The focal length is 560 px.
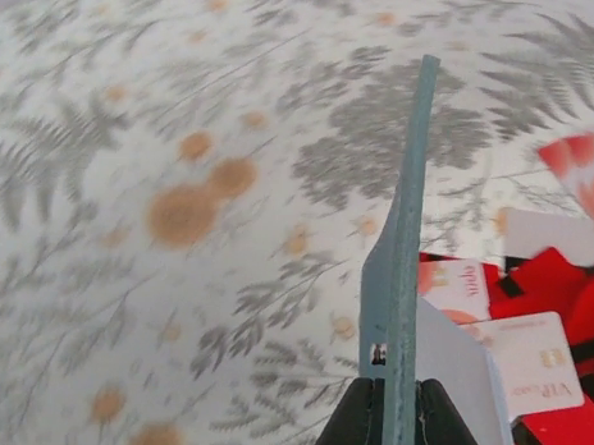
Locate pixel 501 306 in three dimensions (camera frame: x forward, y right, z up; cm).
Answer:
(31.8, 12.2, -5.0)

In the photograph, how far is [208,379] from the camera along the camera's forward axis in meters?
0.32

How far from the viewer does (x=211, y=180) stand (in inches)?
15.13

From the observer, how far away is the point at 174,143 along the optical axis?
15.84 inches

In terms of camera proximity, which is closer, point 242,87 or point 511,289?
point 511,289

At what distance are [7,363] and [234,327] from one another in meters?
0.12

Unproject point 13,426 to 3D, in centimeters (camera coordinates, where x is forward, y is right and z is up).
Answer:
(32.0, -14.7, -10.7)

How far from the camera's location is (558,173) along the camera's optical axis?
0.36 metres

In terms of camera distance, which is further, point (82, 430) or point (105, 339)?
point (105, 339)

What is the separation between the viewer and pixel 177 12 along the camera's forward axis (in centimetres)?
46.9

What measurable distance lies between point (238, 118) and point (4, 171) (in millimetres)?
158

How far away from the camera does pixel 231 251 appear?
1.174 ft

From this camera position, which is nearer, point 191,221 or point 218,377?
point 218,377

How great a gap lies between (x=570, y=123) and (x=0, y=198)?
39.5 cm

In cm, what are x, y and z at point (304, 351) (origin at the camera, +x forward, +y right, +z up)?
(32.2, 0.5, -7.3)

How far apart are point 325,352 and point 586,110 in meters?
0.26

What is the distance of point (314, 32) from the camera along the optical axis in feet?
1.46

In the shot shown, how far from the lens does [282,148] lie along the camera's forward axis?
393 millimetres

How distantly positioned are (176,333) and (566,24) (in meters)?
0.38

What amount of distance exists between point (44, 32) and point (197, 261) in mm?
249

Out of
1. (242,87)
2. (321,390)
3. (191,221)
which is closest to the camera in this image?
(321,390)

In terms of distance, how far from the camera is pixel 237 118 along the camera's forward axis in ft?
1.34

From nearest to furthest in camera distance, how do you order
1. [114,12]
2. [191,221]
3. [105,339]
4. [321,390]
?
[321,390], [105,339], [191,221], [114,12]
